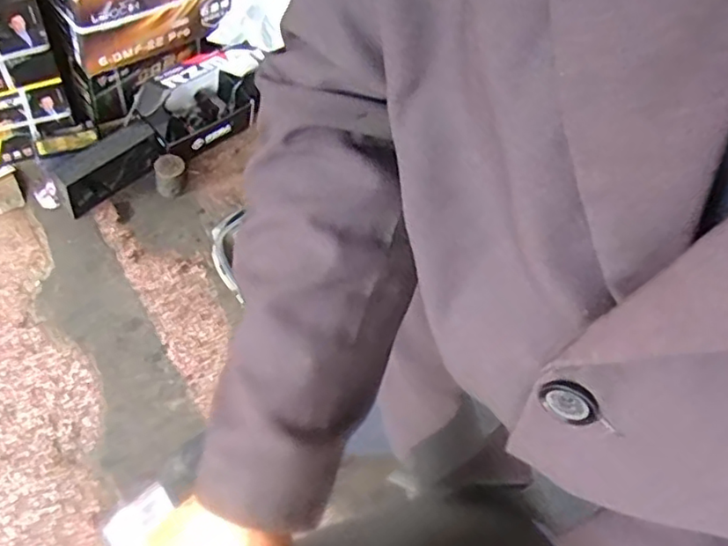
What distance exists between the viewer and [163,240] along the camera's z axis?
4.748ft

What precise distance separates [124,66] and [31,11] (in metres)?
0.27

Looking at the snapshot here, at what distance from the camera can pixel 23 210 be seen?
1437 mm

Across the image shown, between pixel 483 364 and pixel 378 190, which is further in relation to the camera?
pixel 378 190

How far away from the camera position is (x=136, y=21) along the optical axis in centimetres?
137.7

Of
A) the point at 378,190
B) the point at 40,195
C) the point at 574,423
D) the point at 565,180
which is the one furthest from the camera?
the point at 40,195

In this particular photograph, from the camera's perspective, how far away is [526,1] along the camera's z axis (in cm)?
17.7

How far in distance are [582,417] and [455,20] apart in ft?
0.47

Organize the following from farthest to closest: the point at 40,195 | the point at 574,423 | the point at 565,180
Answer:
the point at 40,195 → the point at 574,423 → the point at 565,180

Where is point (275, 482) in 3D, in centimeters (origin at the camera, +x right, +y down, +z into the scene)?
(-4.3, 10.1, 30.5)

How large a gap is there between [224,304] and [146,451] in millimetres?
362

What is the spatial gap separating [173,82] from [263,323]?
4.002ft

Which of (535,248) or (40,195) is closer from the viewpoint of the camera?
(535,248)

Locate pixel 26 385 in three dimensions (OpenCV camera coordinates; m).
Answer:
(-0.682, 0.228, 1.212)

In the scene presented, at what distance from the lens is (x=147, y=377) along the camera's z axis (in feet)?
4.17

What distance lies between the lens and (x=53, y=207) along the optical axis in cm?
141.1

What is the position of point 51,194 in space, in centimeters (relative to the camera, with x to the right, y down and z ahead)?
(-73.3, -18.5, 140.5)

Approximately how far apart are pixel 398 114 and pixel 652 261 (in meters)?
0.10

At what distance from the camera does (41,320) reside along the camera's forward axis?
1.27m

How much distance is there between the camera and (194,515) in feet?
1.03

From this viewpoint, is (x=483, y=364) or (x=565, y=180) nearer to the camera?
(x=565, y=180)

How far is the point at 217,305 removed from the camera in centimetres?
138.7

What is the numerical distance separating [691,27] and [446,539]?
1.282 ft
